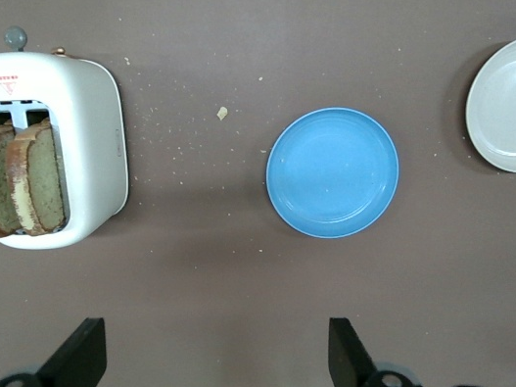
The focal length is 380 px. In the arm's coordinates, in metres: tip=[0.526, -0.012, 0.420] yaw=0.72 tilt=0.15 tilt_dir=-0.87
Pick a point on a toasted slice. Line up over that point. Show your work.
Toasted slice: pixel (30, 154)
Going straight down, the gripper lands at: (236, 156)
Offset right in the picture ≈ -0.193 m
Offset up in the picture ≈ 0.043 m
Picture right, in the arm's axes = (cos(yaw), sin(yaw)) = (cos(0.72), sin(0.72)) = (0.752, 0.659)
Picture up, in the arm's axes = (-sin(yaw), cos(yaw)) = (-0.659, 0.752)
Move = offset right * picture right + offset up * picture up = -0.193 * (0.752, 0.659) + 0.043 * (-0.659, 0.752) = (-0.173, -0.095) m
Goal = tip + move = (0.526, -0.012) + (-0.173, -0.095) = (0.353, -0.107) m
Distance to move = sqrt((-0.173)^2 + (-0.095)^2) = 0.197 m
Lined up already (within 0.02 m)? 0.197 >= 0.02, so no
